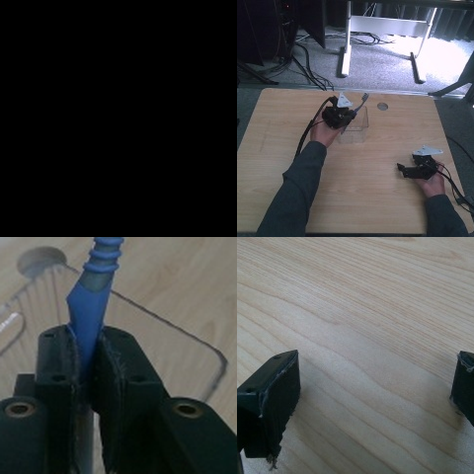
distance from camera to the surface at (204, 309): 12.2 inches.
camera-to-surface at (29, 347) distance: 6.8 inches.
estimated depth of the surface at (37, 395): 3.0 inches.
distance from the surface at (204, 309) to the surface at (205, 325): 0.7 inches.
lens-to-surface at (23, 266) distance: 13.2 inches.
the surface at (205, 325) or the surface at (140, 399) in front: The surface at (140, 399).
the surface at (145, 399) distance from viewpoint: 3.1 inches.
